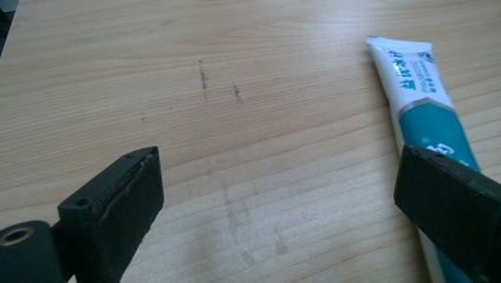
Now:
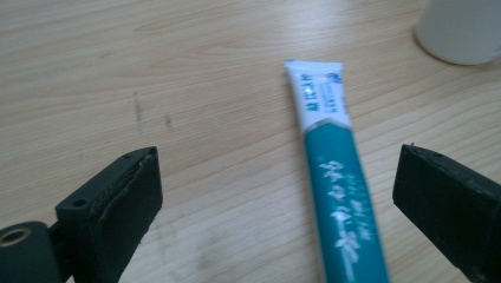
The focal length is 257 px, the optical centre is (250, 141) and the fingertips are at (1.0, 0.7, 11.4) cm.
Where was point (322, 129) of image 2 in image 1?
[421, 109]
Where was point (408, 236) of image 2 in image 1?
out of view
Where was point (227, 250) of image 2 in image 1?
[309, 236]
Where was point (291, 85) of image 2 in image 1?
[376, 62]
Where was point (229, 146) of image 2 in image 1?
[306, 123]
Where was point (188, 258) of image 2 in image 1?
[263, 240]
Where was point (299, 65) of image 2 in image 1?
[384, 42]
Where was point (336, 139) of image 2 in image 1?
[440, 121]
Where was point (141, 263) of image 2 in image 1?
[210, 240]
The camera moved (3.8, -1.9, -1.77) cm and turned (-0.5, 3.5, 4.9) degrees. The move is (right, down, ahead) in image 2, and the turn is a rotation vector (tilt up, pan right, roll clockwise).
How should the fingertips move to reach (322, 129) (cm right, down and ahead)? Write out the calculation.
Match in image 1: (421, 109)
Lens distortion: small
Corrected for the turn = (421, 109) rotated by (0.5, -3.5, -4.9) degrees = (396, 95)
Parallax in x = 396 - 322 = 74 px
Pixels from centre = 396 - 250 = 146 px
Depth = (focal length * move right - pixels from centre * move ahead) / parallax = (257 * 3.8 - 146 * (-1.77)) / 74 = (976.6 - (-258.42)) / 74 = 1235.02 / 74 = 16.7 cm
Right of the camera = (x - centre x) * depth / focal length = (322 - 250) * 16.7 / 257 = 4.7 cm
Down from the camera = (y - centre y) * depth / focal length = (129 - 141) * 16.7 / 257 = -0.8 cm
From the fingertips = (right, down, depth) - fingertips = (4.7, -0.8, 16.7) - (1.0, 0.7, 11.4) = (3.7, -1.5, 5.3) cm
Between the fingers? no
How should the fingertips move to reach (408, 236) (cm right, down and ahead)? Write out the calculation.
Match in image 1: out of view, so can't triangulate
Estimated depth ≈ 14.7 cm
Right of the camera = (x - centre x) * depth / focal length = (408 - 250) * 14.7 / 257 = 9.0 cm
Down from the camera = (y - centre y) * depth / focal length = (236 - 141) * 14.7 / 257 = 5.4 cm
From the fingertips = (right, down, depth) - fingertips = (9.0, 5.4, 14.7) - (1.0, 0.7, 11.4) = (8.0, 4.7, 3.3) cm
Between the fingers? no
